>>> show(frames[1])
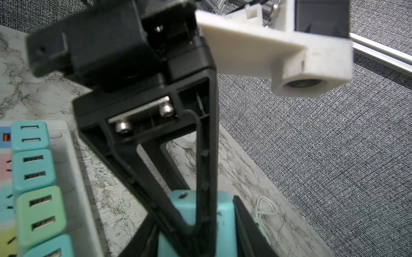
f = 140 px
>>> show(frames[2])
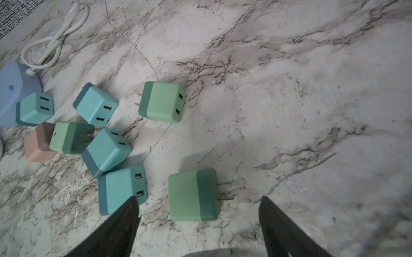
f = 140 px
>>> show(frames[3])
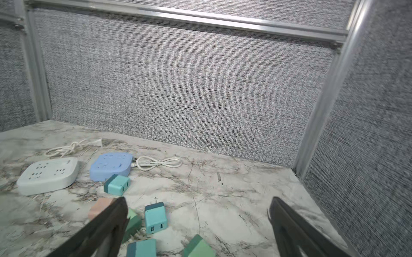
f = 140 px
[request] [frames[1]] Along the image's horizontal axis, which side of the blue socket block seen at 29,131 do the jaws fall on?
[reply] right
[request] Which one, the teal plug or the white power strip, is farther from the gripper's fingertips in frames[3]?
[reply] the white power strip
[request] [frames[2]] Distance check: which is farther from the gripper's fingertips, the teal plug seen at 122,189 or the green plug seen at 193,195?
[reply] the teal plug
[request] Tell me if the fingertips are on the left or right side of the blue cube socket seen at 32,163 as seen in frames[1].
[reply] right
